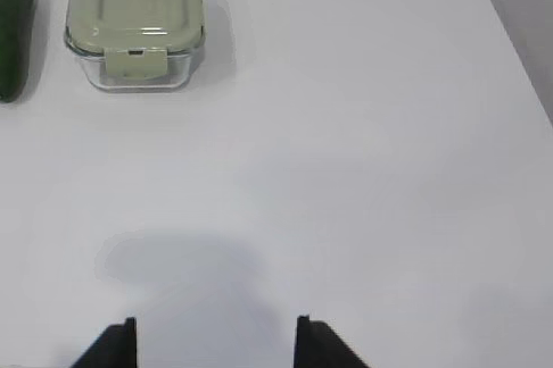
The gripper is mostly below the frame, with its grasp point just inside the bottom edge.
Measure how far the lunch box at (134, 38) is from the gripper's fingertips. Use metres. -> About 0.348 metres straight-line.
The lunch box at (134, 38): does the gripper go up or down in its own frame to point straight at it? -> It's up.
